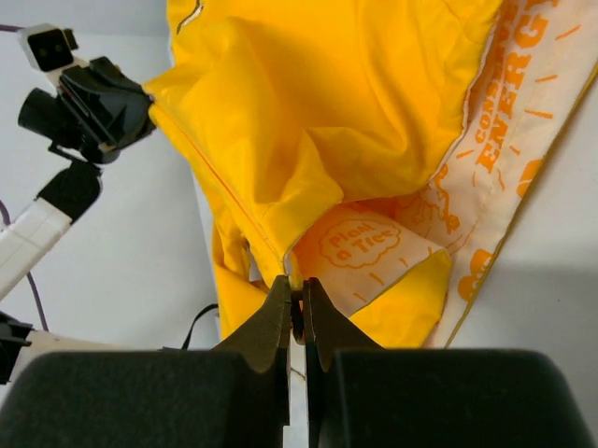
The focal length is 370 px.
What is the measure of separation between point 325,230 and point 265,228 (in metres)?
0.041

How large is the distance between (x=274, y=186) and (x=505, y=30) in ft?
0.374

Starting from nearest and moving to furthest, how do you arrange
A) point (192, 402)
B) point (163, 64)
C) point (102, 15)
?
point (192, 402), point (102, 15), point (163, 64)

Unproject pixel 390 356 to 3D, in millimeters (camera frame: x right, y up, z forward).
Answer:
(8, -12, 34)

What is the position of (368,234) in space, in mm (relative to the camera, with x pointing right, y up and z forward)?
(31, -3, 180)

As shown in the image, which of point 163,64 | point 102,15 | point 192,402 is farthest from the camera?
point 163,64

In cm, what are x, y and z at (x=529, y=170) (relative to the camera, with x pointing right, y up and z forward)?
(8.8, 2.3, 14.3)

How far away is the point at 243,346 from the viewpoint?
7.7cm

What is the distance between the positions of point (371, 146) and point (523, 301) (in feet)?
0.328

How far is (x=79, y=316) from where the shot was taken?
2.871 feet

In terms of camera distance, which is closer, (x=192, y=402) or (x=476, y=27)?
(x=192, y=402)

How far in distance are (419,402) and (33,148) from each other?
1068 mm

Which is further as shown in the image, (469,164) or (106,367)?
(469,164)

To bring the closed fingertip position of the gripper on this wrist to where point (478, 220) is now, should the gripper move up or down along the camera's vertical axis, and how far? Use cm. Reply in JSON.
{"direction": "up", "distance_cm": 2.5}

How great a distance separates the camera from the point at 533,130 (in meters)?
0.140

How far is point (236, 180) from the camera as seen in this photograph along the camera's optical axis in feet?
0.549

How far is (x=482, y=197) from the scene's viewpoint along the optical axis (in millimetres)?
168

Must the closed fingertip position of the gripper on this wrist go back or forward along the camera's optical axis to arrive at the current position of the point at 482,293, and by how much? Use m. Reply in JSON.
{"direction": "forward", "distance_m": 0.029}

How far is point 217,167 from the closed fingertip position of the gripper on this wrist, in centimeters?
7.4

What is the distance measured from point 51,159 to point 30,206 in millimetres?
483

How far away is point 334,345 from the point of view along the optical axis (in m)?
0.078

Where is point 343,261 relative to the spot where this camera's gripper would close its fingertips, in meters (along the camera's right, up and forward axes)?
(0.020, 0.007, 0.017)

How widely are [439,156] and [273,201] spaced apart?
90mm

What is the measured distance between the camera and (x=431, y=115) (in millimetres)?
184

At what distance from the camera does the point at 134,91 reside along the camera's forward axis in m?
0.398

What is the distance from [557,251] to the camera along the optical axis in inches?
5.59

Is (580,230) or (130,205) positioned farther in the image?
(130,205)
